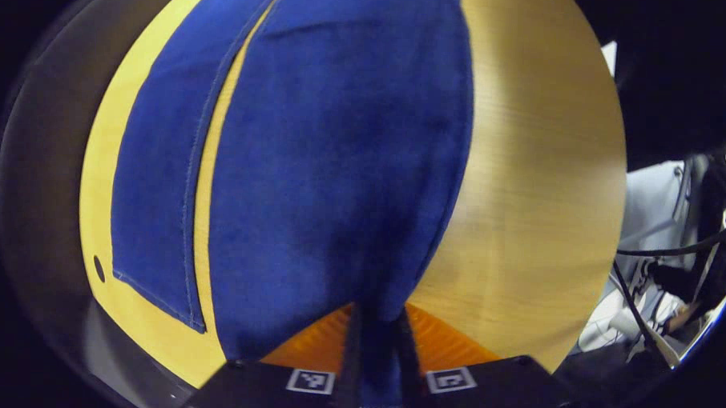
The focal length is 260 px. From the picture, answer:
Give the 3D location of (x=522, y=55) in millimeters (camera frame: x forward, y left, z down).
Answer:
(115, -103, -109)

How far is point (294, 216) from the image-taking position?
14.9 cm

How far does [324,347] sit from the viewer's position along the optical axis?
0.295 ft

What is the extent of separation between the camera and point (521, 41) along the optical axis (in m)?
0.114

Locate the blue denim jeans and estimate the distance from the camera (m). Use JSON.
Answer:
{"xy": [336, 138], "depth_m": 0.142}

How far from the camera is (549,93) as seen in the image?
4.41 inches

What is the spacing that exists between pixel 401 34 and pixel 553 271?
0.631 feet

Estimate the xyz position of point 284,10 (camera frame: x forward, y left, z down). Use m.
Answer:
(0.158, 0.075, -0.196)

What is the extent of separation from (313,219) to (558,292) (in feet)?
0.514

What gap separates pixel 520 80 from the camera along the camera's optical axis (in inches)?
4.64

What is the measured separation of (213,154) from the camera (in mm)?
173

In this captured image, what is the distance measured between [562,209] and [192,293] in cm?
29.1

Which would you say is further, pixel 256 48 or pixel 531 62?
pixel 256 48

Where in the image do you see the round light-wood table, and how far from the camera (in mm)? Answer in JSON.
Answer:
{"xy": [546, 162], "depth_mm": 116}

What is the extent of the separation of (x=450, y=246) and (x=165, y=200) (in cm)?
24.7

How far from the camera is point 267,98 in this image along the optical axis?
6.17 inches

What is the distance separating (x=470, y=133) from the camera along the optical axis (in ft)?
0.412
